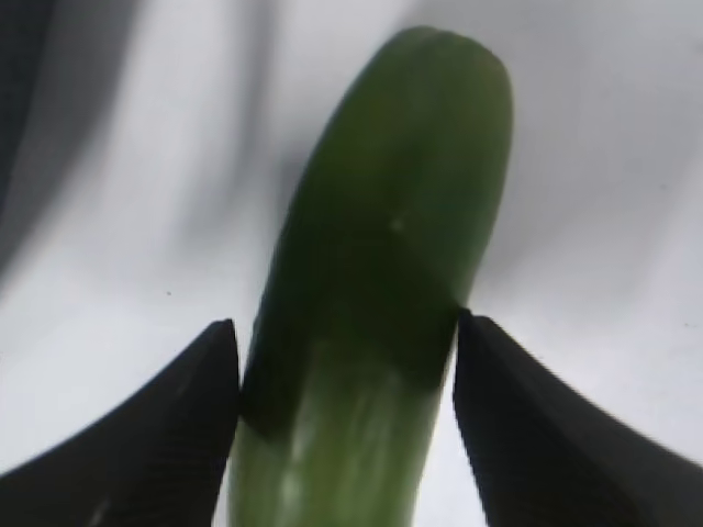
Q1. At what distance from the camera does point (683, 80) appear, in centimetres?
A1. Around 12.6 cm.

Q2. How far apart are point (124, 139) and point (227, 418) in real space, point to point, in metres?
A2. Around 0.086 m.

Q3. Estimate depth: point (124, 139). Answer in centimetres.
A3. Around 15.1 cm.

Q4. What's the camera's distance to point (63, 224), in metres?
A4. Around 0.160 m.

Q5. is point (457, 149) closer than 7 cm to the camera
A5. No.

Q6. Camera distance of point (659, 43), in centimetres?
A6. Around 12.6 cm.

